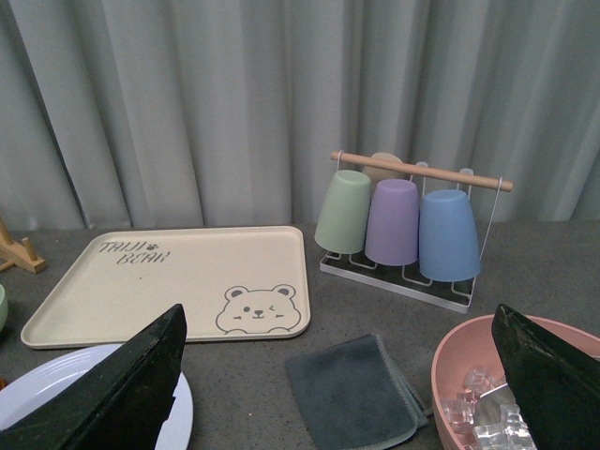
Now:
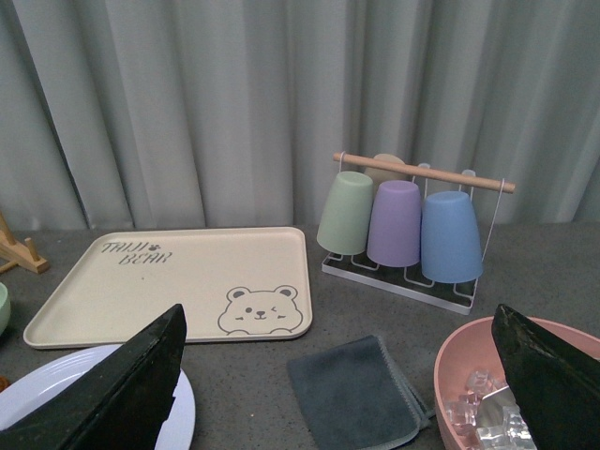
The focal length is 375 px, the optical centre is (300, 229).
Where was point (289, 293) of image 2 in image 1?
[287, 292]
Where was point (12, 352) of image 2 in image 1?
[9, 352]
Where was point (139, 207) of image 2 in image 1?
[137, 207]
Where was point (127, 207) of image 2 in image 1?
[125, 207]
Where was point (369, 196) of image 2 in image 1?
[367, 195]
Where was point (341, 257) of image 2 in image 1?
[339, 256]
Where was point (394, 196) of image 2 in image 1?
[392, 195]
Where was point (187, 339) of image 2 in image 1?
[187, 339]
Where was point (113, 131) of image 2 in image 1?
[111, 131]
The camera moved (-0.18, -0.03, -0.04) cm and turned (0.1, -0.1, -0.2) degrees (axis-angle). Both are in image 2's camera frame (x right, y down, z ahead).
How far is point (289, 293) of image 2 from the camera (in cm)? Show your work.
In image 1: (287, 292)
Lens distortion: small
With the camera's turn undone = (287, 292) rotated by (-0.1, 0.1, 0.2) degrees = (287, 293)
Shift in x = 287 − 289 = -2 px, too small to triangulate
Depth by eye ≈ 56.0 cm
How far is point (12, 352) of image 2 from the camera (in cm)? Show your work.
In image 1: (9, 352)
Lens distortion: small
With the camera's turn undone = (9, 352) rotated by (-0.1, 0.1, 0.2) degrees = (9, 352)
Shift in x = 9 − 12 = -3 px, too small to triangulate
Depth by eye ≈ 47.6 cm
